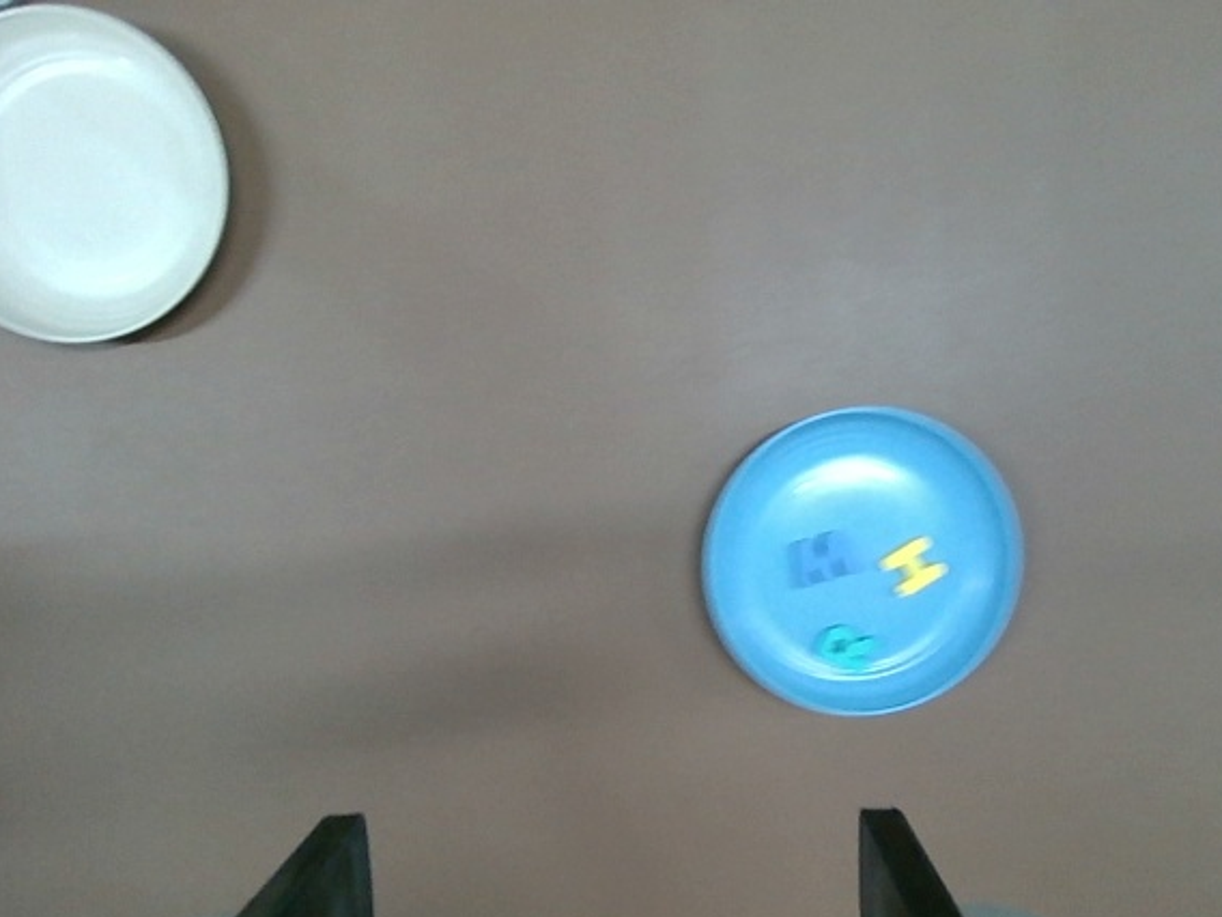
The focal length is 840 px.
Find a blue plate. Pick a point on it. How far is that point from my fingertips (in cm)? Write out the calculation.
Where the fingertips would meet: at (616, 823), depth ≈ 16.4 cm
Blue plate: at (865, 549), depth ≈ 54.3 cm
Ahead = object depth - fingertip depth = 54.3 - 16.4 = 37.9 cm
Right of the fingertips ≈ 13.7 cm
Down from the fingertips ≈ -4.0 cm
Straight-line distance = √(ahead² + right² + down²) = √(37.9² + 13.7² + (-4.0)²) = 40.5 cm
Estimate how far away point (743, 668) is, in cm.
55.9
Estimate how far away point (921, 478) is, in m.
0.537
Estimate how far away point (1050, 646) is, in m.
0.554
